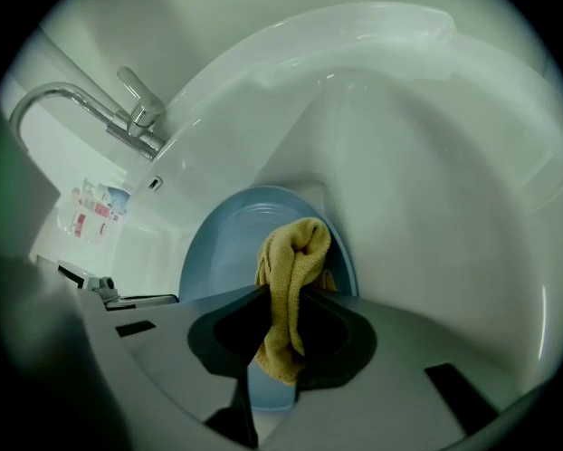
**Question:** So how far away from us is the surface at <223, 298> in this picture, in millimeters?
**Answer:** The surface at <223, 298> sits about 74 mm away.

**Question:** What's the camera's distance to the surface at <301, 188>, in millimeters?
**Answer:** Somewhere near 156 mm.

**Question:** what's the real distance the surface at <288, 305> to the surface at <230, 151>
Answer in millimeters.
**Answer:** Just about 152 mm.

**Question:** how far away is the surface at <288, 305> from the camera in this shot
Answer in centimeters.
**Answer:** Roughly 9.1 cm from the viewpoint.

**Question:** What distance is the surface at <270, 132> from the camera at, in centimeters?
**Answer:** 10.8 cm from the camera.

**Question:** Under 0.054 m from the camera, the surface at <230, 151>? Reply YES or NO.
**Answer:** NO

